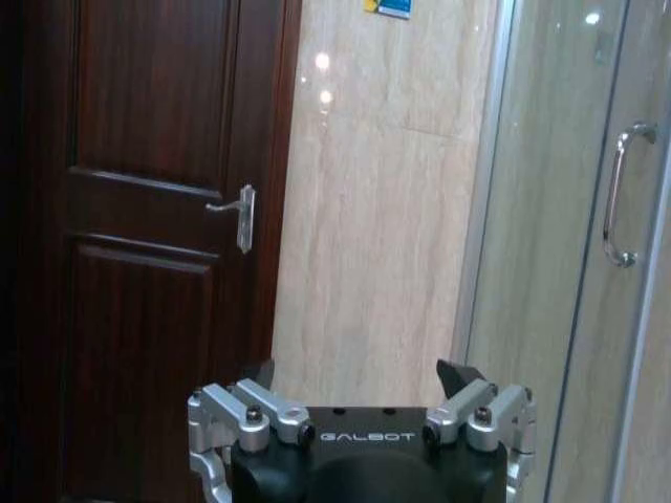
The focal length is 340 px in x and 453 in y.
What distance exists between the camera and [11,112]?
890mm

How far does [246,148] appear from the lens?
98.0 cm

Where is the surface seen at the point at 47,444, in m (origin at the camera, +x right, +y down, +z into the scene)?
(-0.894, 0.436, 1.017)

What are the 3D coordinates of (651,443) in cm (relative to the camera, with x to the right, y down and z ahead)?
(44.7, 20.3, 47.8)

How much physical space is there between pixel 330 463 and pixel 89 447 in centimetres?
125.4

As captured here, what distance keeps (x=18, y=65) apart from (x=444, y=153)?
1162mm

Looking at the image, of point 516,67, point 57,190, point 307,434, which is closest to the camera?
point 307,434

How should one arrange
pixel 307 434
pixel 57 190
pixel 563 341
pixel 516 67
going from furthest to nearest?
pixel 57 190
pixel 516 67
pixel 563 341
pixel 307 434

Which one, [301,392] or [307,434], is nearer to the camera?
[307,434]

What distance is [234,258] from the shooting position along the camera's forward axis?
100.1 centimetres

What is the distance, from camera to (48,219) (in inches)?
37.71

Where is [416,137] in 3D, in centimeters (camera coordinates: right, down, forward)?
(20.9, -23.9, 90.9)

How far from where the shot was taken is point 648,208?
0.487 meters

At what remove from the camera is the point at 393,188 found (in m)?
0.915

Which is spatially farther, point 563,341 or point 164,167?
point 164,167

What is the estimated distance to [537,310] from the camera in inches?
25.71

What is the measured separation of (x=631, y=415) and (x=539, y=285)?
0.219 m

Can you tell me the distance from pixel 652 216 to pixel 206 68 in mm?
1026

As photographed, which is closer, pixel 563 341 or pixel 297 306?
pixel 563 341

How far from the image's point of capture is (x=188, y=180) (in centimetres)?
97.7

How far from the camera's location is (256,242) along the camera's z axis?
0.993m

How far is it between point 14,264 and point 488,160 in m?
1.331

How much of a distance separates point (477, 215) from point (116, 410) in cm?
115.1
